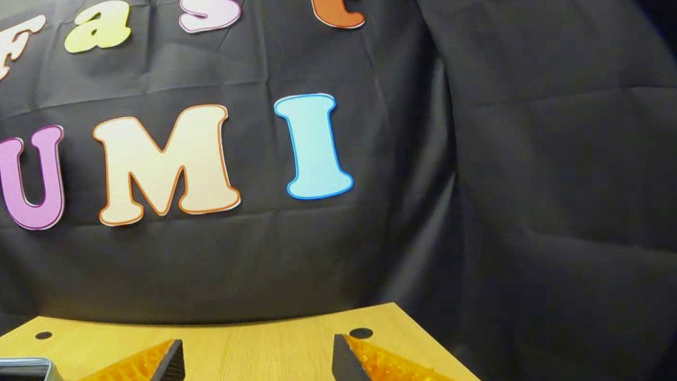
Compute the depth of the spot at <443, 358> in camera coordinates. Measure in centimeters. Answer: 50.9 centimeters.
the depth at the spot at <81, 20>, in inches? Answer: It's about 26.8 inches away.
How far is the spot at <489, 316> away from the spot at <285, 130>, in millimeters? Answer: Somewhere around 865 millimeters.
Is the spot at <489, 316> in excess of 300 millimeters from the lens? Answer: Yes.
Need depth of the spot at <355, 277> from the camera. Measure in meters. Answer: The spot at <355, 277> sits about 0.819 meters away.
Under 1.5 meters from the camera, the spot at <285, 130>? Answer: Yes.
